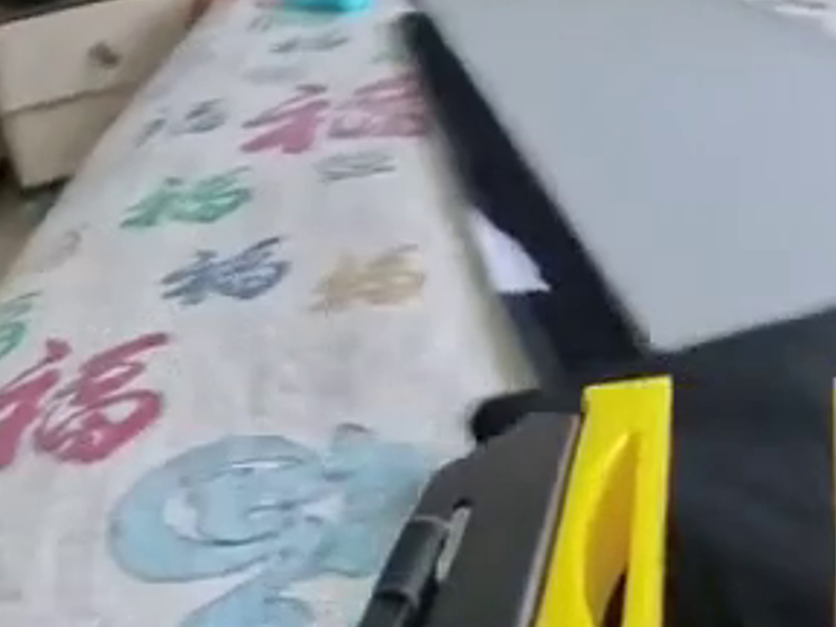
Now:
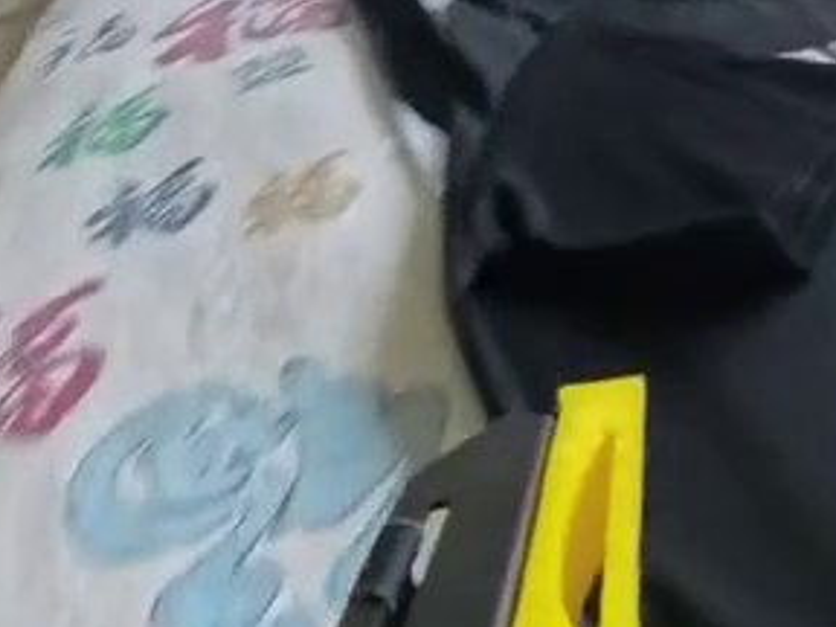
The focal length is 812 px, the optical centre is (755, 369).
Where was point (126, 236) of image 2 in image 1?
[199, 298]
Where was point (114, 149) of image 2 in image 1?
[196, 219]
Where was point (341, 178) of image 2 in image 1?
[409, 269]
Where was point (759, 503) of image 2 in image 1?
[780, 591]
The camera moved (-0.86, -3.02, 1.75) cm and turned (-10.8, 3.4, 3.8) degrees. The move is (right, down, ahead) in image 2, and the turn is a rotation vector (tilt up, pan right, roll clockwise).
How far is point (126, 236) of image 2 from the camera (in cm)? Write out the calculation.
In image 1: (199, 298)
Lens distortion: too large to triangulate
Estimated depth ≈ 51.5 cm
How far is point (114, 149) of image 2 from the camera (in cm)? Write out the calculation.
In image 1: (196, 219)
Lens distortion: too large to triangulate
Estimated depth ≈ 60.9 cm
